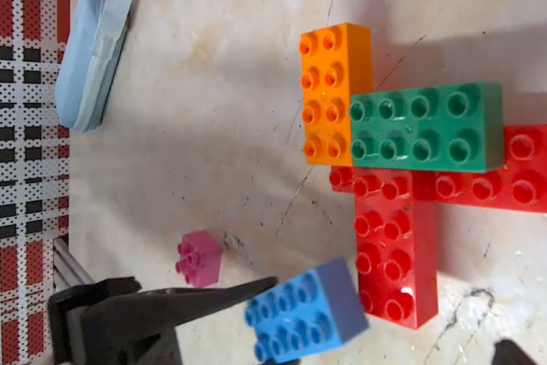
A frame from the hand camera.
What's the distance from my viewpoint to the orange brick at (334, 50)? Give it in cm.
19.7 centimeters
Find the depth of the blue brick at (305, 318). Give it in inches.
7.3 inches
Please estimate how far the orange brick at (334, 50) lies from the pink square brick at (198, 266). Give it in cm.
22.0 centimeters
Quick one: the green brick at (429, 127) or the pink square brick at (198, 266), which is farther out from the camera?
the pink square brick
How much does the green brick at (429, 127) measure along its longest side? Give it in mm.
62 millimeters
